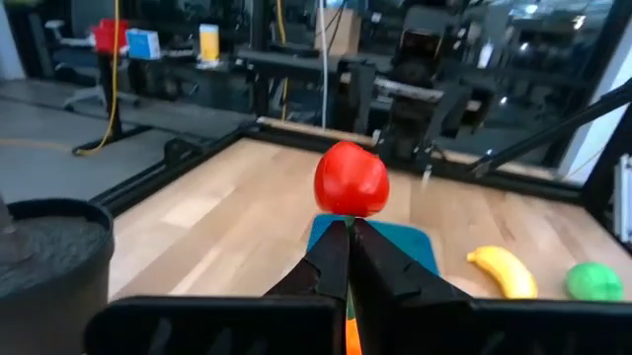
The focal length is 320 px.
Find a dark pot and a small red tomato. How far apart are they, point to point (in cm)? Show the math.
Dark pot: pixel (51, 304), depth ~ 21.1 cm
Small red tomato: pixel (352, 177), depth ~ 9.8 cm
Offset across the image ~ 20.6 cm
Depth offset = 21.1 - 9.8 = 11.3 cm
Straight-line distance = sqrt(offset across the image**2 + depth offset**2) = sqrt(20.6**2 + 11.3**2) = 23.5 cm
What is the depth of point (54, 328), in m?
0.22
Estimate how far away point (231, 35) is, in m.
2.81
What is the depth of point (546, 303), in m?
0.04
